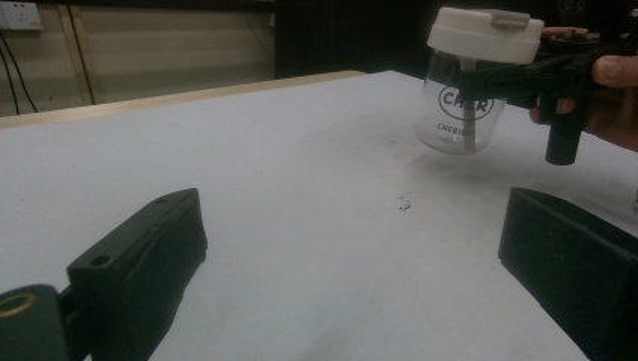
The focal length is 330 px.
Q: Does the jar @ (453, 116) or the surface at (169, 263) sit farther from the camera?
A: That would be the jar @ (453, 116).
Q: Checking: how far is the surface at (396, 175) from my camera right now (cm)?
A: 31.0 centimeters, roughly.
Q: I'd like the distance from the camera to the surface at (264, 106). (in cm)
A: About 43.5 centimeters from the camera.
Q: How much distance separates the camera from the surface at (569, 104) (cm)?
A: I'd say 26.3 centimeters.
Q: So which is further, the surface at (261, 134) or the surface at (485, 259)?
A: Looks like the surface at (261, 134).
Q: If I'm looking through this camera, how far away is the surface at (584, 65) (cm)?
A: It's roughly 22.0 centimeters from the lens.
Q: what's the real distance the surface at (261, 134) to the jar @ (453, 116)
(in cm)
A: Approximately 19.4 centimeters.
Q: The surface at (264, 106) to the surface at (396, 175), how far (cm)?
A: roughly 21.4 centimeters
